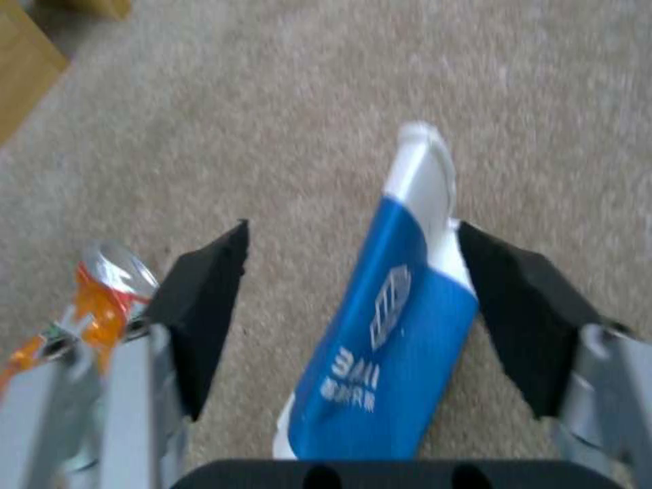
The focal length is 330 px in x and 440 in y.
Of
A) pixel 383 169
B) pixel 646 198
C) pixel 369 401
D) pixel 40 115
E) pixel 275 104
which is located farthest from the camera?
pixel 40 115

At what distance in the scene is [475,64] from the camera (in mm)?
226

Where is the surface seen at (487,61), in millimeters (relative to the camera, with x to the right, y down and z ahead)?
(111, -95, 224)

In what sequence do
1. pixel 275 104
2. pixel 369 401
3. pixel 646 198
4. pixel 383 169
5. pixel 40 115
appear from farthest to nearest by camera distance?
pixel 40 115 → pixel 275 104 → pixel 383 169 → pixel 646 198 → pixel 369 401

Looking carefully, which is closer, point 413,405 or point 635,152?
point 413,405

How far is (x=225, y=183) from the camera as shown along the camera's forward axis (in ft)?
0.862

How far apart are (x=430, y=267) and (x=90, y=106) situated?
1.451ft

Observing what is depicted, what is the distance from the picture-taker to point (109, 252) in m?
0.216

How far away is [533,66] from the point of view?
210 millimetres

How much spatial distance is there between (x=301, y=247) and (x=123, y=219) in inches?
7.14

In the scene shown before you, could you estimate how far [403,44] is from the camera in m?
0.258

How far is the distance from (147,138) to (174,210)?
0.098 m

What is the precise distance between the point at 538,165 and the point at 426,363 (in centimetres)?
11.5

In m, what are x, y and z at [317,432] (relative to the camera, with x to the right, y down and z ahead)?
(-0.003, 0.049, 0.113)

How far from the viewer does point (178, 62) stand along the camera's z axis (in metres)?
0.369

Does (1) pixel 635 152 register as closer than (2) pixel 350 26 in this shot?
Yes

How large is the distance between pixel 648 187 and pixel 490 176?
70mm

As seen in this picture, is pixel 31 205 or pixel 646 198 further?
pixel 31 205

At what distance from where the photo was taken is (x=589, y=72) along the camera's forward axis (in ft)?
0.638

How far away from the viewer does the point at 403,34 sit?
26.3 cm

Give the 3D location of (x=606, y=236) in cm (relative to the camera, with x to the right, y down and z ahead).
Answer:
(13.6, -0.3, 15.7)

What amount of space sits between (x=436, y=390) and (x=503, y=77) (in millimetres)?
167

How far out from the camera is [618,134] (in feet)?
0.572
